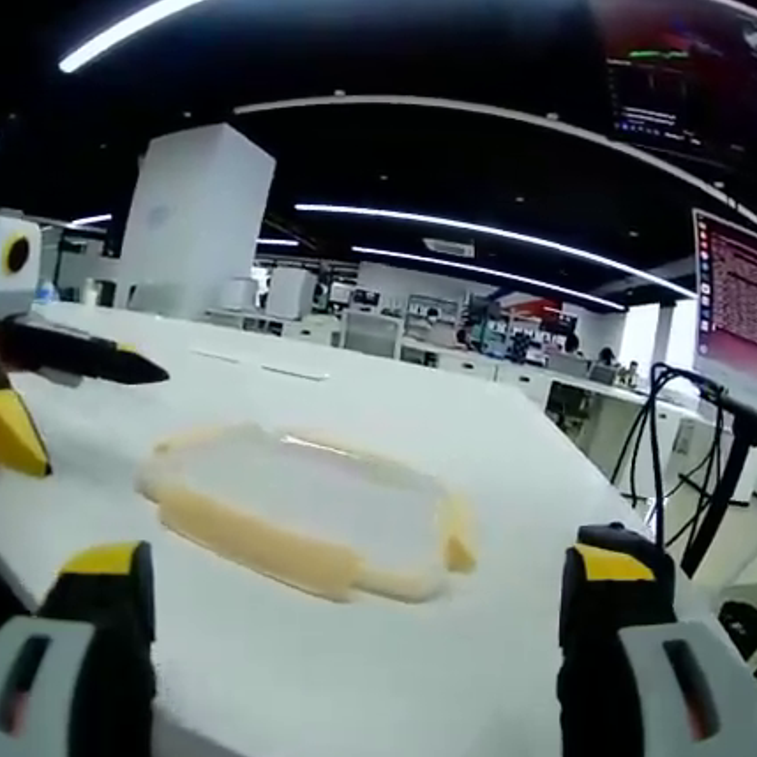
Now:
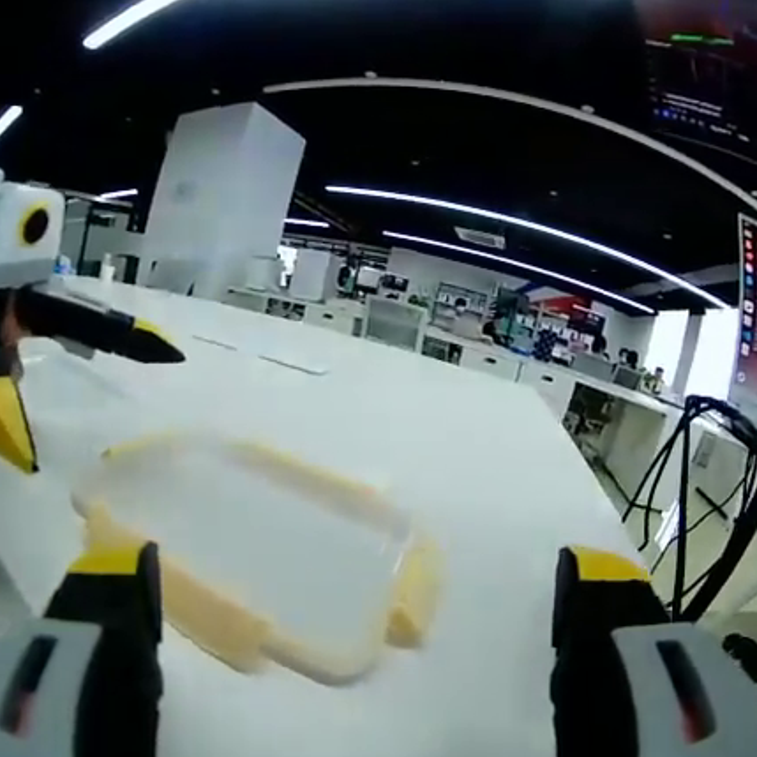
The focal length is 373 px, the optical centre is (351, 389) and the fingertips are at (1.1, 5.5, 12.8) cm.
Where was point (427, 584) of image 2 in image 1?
[471, 522]
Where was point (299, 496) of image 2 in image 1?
[341, 469]
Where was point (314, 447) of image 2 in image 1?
[339, 435]
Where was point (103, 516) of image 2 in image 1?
[182, 494]
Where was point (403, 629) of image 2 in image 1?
[459, 558]
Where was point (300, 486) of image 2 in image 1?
[341, 461]
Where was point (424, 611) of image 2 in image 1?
[473, 544]
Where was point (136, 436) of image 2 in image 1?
[184, 431]
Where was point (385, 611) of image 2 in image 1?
[441, 545]
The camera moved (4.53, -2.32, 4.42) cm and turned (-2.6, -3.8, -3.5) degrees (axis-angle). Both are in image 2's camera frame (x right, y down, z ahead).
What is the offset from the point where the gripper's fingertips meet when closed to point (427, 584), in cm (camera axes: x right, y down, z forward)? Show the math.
Same point in image 1: (471, 522)
Lens distortion: too large to triangulate
Depth by eye ≈ 18.2 cm
Right of the camera ≈ 4.2 cm
Down from the camera ≈ 10.7 cm
From the fingertips = (right, down, depth) - fingertips = (4.2, 10.7, 18.2) - (1.1, 5.5, 12.8) = (3.1, 5.2, 5.4) cm
Is that point where the fingertips would close? no
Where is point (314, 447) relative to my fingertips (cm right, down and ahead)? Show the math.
Same point in image 1: (339, 435)
Lens distortion: small
Corrected for the turn = (339, 435) rotated by (2.6, 3.8, 3.5) degrees = (361, 418)
Disparity in x = 361 - 314 = 47 px
Pixels from centre = 361 - 351 = 10 px
Depth = (focal length × move right - pixels from centre × move ahead) / disparity = (373 × 4.53 - 10 × 4.42) / 47 = (1689.69 - 44.2) / 47 = 1645.49 / 47 = 35.0 cm
Right of the camera = (x - centre x) × depth / focal length = (314 - 351) × 35.0 / 373 = -3.5 cm
Down from the camera = (y - centre y) × depth / focal length = (447 - 389) × 35.0 / 373 = 5.4 cm
From the fingertips = (right, down, depth) - fingertips = (-3.5, 5.4, 35.0) - (1.1, 5.5, 12.8) = (-4.6, -0.1, 22.2) cm
Is that point where the fingertips would close? no
